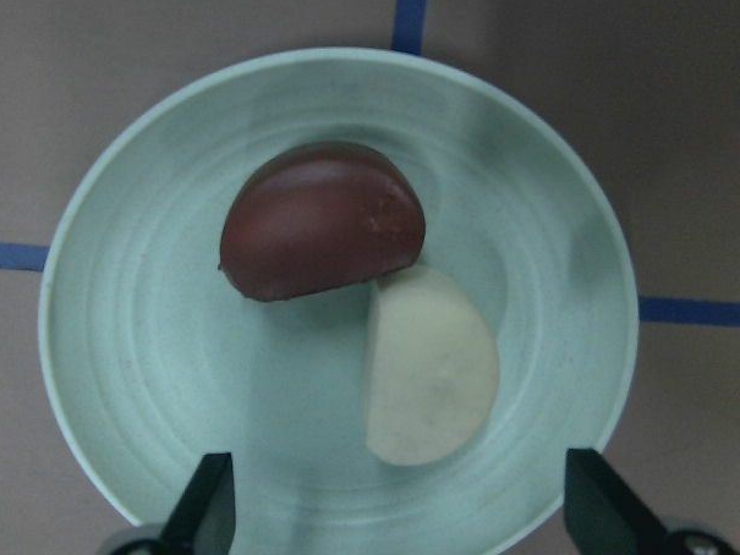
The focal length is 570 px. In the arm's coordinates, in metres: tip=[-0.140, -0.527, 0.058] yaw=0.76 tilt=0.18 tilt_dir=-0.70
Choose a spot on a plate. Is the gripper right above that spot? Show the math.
Plate: pixel (168, 368)
Where the gripper would land: (389, 425)
Offset right in the image ~ -0.080 m
Offset up in the image ~ 0.004 m
Image right, in the arm's axes = (cos(yaw), sin(yaw)) = (cos(0.76), sin(0.76)) = (0.725, 0.689)
Image up, in the arm's axes = (-sin(yaw), cos(yaw)) = (-0.689, 0.725)
Move = offset right * image right + offset up * image up = -0.080 * (0.725, 0.689) + 0.004 * (-0.689, 0.725) = (-0.061, -0.052) m
Target = tip + move = (-0.140, -0.527) + (-0.061, -0.052) = (-0.201, -0.579) m
Length of the move = sqrt((-0.061)**2 + (-0.052)**2) = 0.080 m
Lined up (within 0.02 m)? 0.080 >= 0.02, so no
